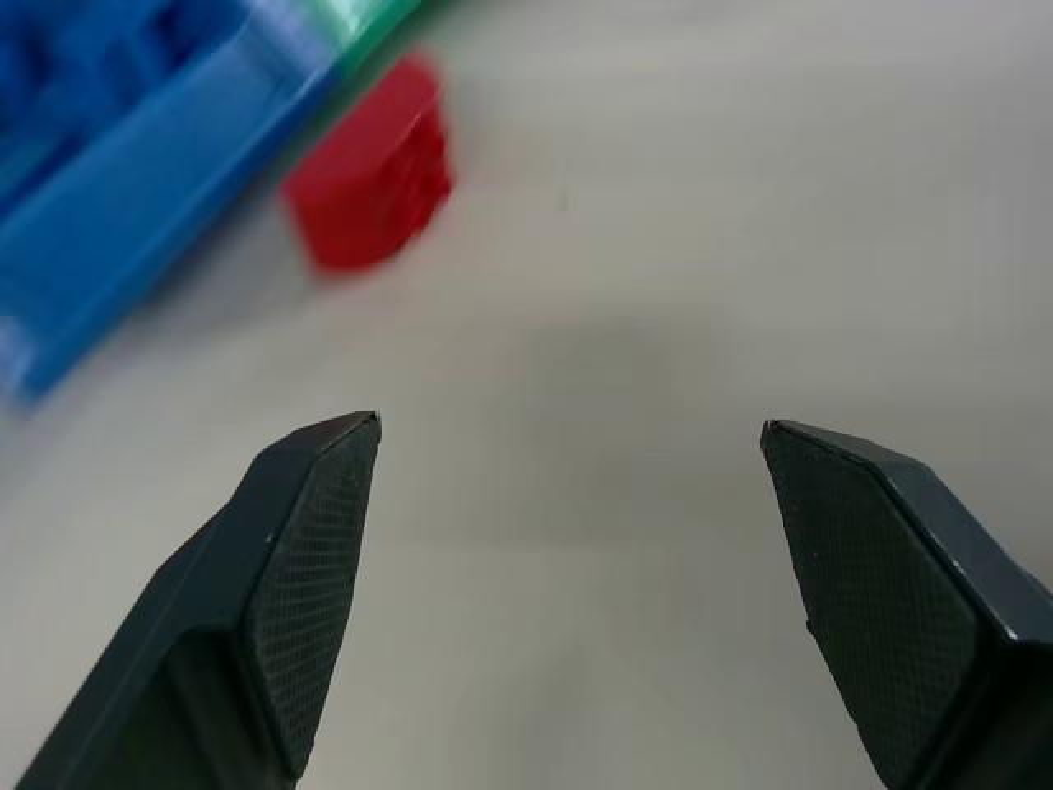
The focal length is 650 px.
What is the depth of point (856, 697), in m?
0.073
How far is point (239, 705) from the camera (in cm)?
6.1
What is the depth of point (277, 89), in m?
0.189
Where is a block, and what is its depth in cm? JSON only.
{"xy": [371, 181], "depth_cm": 17.4}
